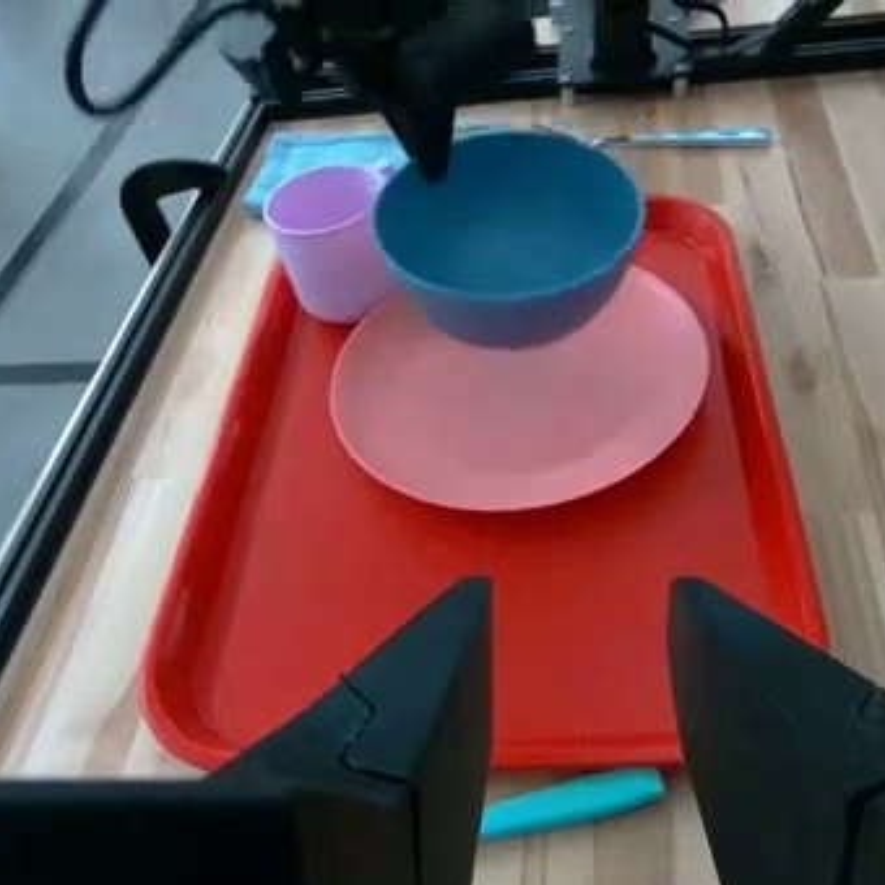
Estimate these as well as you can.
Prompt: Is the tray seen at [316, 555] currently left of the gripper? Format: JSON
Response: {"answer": true}

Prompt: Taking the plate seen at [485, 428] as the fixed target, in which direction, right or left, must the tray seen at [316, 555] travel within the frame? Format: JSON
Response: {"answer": "right"}

